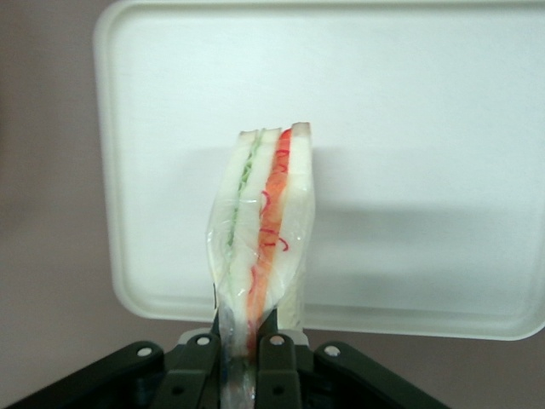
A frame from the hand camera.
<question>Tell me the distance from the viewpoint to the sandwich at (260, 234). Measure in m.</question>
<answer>Approx. 0.149 meters</answer>
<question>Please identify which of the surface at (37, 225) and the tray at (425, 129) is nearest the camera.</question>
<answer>The tray at (425, 129)</answer>
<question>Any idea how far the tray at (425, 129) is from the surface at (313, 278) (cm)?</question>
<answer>Approx. 15.5 centimeters</answer>
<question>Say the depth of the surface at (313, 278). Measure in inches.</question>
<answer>Approx. 11.6 inches</answer>
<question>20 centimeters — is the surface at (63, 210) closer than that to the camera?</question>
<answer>Nope</answer>
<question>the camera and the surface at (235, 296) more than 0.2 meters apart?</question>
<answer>Nope</answer>
